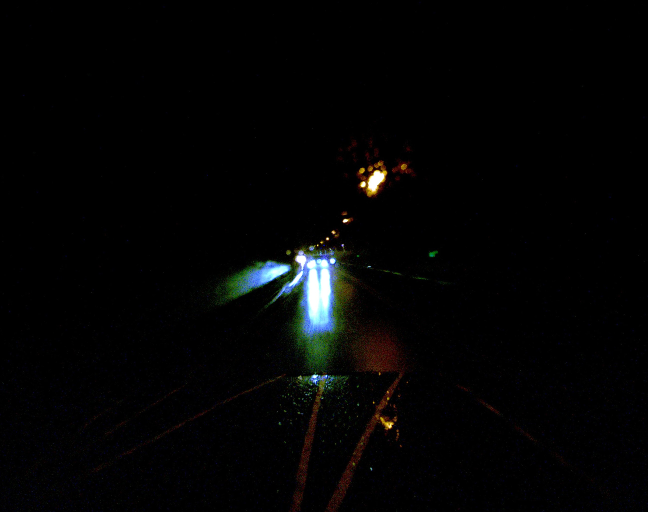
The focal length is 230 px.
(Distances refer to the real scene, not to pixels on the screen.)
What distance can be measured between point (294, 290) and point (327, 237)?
3177 cm

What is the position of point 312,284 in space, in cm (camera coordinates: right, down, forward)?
(-77, 154, 1346)

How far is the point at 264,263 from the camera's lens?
12447 millimetres

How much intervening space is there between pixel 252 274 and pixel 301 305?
11.1 feet

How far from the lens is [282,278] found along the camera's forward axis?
54.3 feet

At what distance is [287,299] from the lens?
355 inches

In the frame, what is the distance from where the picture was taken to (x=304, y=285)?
43.1 ft

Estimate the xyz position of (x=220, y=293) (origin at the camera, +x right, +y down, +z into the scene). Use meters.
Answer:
(-3.13, 1.03, 6.77)

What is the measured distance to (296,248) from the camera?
118 ft

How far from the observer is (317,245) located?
6997 cm

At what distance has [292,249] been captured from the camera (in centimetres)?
2740

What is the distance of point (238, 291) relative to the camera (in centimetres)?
809

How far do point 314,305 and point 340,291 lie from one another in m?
2.72

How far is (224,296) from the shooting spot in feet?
23.0

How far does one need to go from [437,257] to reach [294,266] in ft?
57.5

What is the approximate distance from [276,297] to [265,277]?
11.8ft

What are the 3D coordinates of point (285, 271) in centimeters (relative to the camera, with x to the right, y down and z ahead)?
(-336, 112, 1933)
